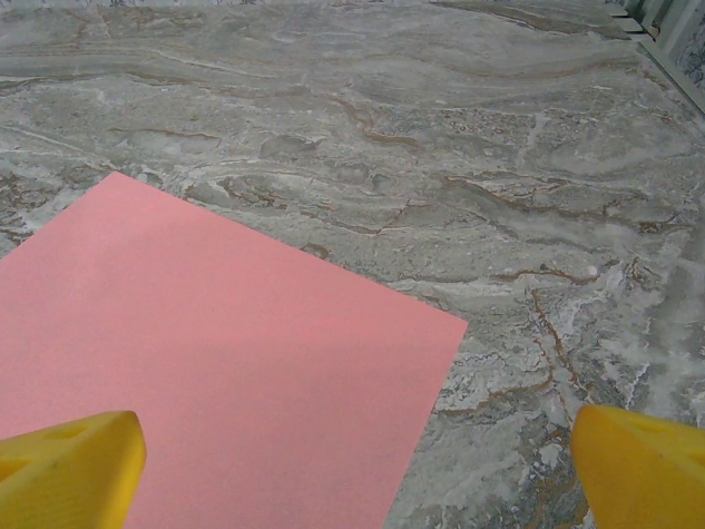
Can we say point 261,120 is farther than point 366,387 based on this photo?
Yes

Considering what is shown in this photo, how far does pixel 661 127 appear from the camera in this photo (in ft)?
0.837

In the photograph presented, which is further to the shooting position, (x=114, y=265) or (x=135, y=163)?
(x=135, y=163)

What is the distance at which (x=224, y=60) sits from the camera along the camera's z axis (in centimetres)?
30.0

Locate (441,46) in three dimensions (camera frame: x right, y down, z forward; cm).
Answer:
(6.4, -15.8, 31.3)

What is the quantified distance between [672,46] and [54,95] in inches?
18.99

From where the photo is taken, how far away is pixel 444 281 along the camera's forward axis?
0.187m

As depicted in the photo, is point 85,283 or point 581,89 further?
point 581,89

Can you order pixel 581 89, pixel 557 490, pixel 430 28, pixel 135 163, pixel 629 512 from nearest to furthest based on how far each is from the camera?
1. pixel 629 512
2. pixel 557 490
3. pixel 135 163
4. pixel 581 89
5. pixel 430 28

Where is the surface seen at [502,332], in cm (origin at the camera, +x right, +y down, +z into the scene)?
(6.0, 2.7, 17.2)

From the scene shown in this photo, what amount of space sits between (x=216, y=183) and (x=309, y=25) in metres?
0.181

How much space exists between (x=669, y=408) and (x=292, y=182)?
7.35 inches

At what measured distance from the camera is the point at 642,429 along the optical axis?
7.7 centimetres

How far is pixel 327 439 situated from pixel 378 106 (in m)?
0.198

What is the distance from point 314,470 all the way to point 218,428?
1.43 inches

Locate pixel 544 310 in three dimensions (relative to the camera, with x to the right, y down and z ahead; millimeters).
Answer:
(79, 19, 178)

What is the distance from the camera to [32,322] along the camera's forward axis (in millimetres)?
175

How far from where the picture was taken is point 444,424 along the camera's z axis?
15.0 centimetres

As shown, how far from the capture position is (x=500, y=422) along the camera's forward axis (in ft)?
0.493

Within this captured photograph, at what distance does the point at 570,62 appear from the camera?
299 mm

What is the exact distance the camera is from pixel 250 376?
161 millimetres

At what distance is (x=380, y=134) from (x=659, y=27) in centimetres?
31.7

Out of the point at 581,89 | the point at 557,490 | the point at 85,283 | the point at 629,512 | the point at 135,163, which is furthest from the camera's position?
the point at 581,89
